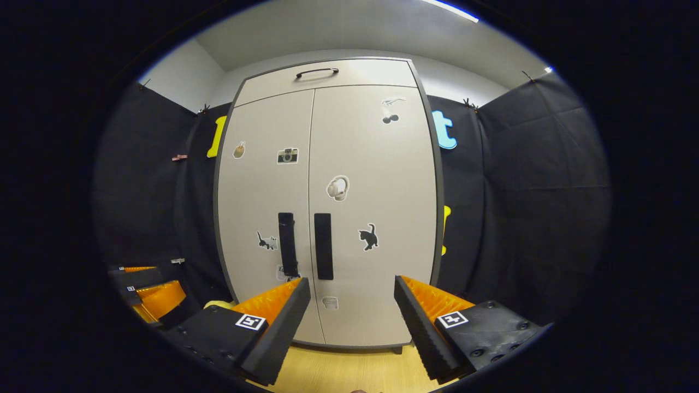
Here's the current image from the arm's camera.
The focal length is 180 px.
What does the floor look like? Light yellowish wood
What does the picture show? A fisheye view of a pale cabinet with stickers and dark handles, with black and orange gripper fingers in front and black curtains on both sides.
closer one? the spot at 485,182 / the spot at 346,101 The spot at 346,101
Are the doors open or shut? The doors are shut.
